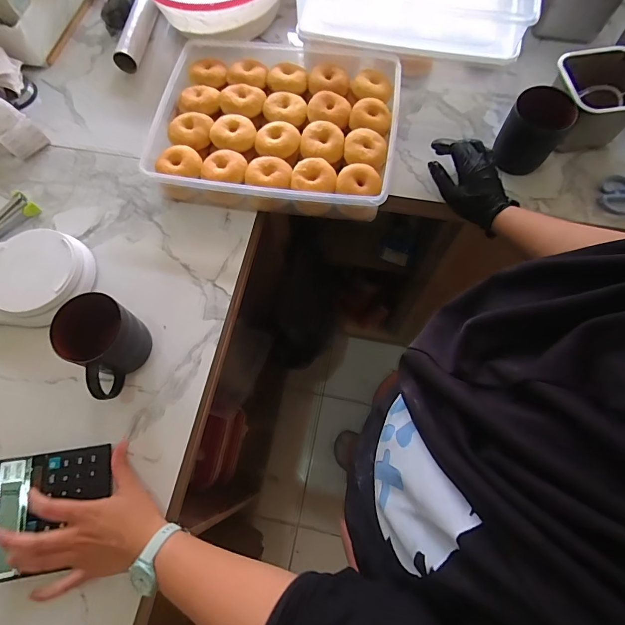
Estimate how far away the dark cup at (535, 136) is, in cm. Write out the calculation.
Edge pixels: (559, 89), (506, 173)
Real size: about 14.7 cm
Size in the image = sqrt((559 - 506)^2 + (173 - 89)^2) = 99 px
Focal length: about 380 px
Distance from the camera = focal length * real size / size in the image = 380 * 14.7 / 99 = 56.4 cm
